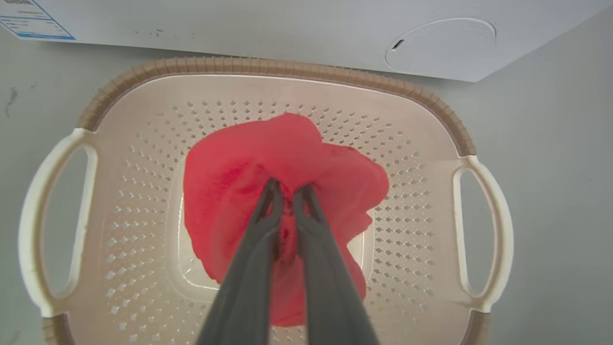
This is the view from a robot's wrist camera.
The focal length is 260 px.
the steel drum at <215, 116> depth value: not in view
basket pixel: <255, 66>
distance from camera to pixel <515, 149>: 16.4 in
